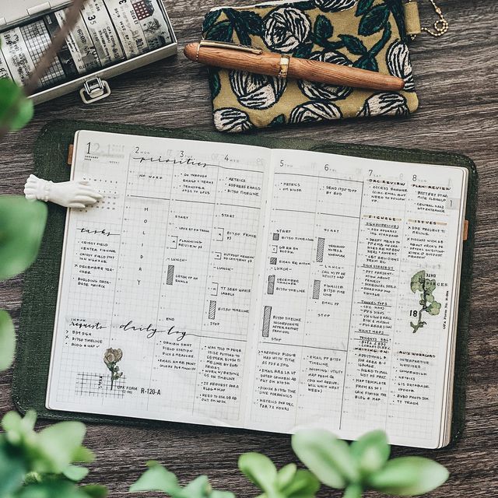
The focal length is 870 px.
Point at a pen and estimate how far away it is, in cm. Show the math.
Location: (288, 66)
Endpoints: (184, 49), (403, 85)
Apparent size = √((403 − 184)² + (85 − 49)²) = 222 px
Real size ≈ 16.3 cm
Depth = focal length × real size / apparent size = 870 × 16.3 / 222 = 63.9 cm
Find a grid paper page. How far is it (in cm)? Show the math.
Location: (357, 297)
Endpoints: (345, 437), (369, 159)
Apparent size = √((369 − 345)² + (437 − 159)²) = 279 px
Real size ≈ 20.7 cm
Depth = focal length × real size / apparent size = 870 × 20.7 / 279 = 64.5 cm
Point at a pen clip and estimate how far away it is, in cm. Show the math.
Location: (230, 46)
Endpoints: (199, 42), (262, 50)
Apparent size = √((262 − 199)² + (50 − 42)²) = 64 px
Real size ≈ 4.7 cm
Depth = focal length × real size / apparent size = 870 × 4.7 / 64 = 63.9 cm
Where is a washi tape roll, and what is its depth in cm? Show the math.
Location: (64, 48)
Endpoints: (47, 14), (74, 78)
Apparent size = √((74 − 47)² + (78 − 14)²) = 69 px
Real size ≈ 4.9 cm
Depth = focal length × real size / apparent size = 870 × 4.9 / 69 = 61.8 cm
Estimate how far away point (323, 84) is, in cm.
65.0
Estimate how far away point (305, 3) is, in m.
0.652
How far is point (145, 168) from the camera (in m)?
0.647
